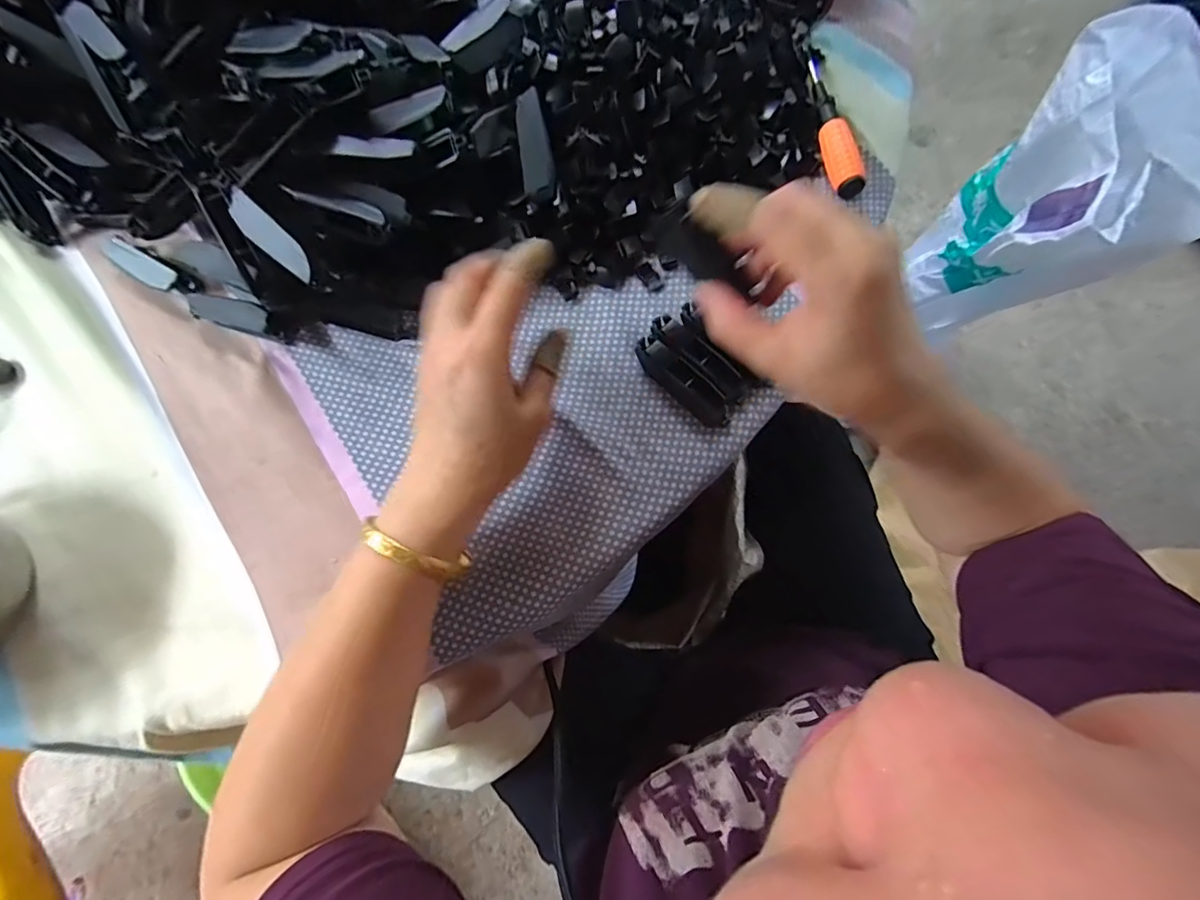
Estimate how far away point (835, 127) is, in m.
0.36
